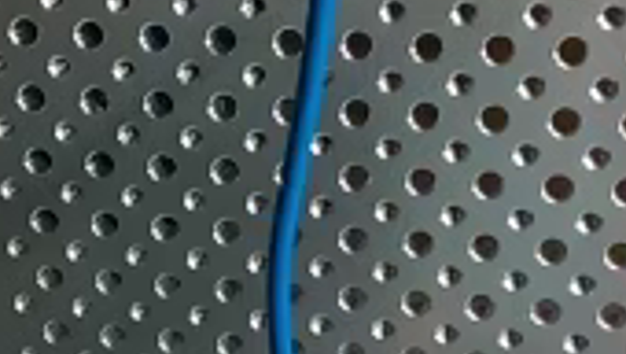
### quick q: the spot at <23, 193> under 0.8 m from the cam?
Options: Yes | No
Yes

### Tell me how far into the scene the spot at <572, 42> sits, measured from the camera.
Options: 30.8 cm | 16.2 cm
30.8 cm

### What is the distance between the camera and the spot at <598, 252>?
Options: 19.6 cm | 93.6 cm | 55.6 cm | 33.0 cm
33.0 cm

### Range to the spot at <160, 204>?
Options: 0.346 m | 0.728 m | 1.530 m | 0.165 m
0.346 m

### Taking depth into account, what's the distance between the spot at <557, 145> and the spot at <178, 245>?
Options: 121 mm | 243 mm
121 mm

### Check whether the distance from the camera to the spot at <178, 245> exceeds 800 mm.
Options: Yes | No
No

